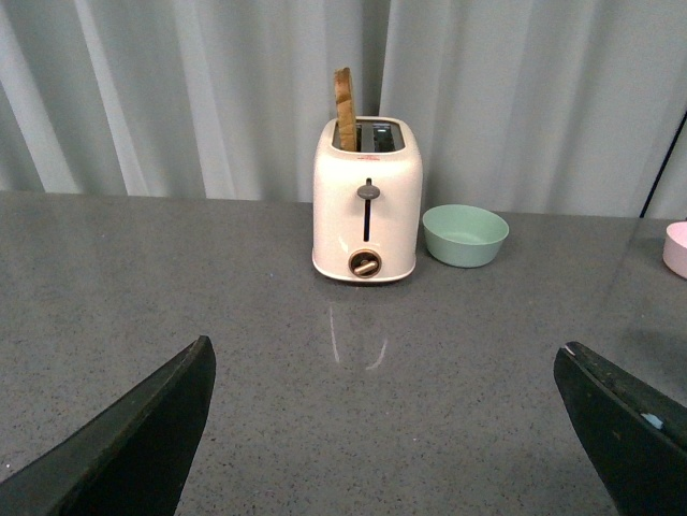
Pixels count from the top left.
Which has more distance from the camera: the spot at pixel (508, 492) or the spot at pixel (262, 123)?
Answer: spot at pixel (262, 123)
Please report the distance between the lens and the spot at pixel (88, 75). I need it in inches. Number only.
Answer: 26.4
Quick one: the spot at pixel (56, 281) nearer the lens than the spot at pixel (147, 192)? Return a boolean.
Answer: True
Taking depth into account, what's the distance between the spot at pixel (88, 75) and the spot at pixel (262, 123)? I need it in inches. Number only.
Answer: 11.0
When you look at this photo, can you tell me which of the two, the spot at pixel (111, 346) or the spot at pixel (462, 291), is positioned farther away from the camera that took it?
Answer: spot at pixel (462, 291)
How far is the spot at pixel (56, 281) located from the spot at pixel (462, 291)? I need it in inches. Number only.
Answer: 20.7
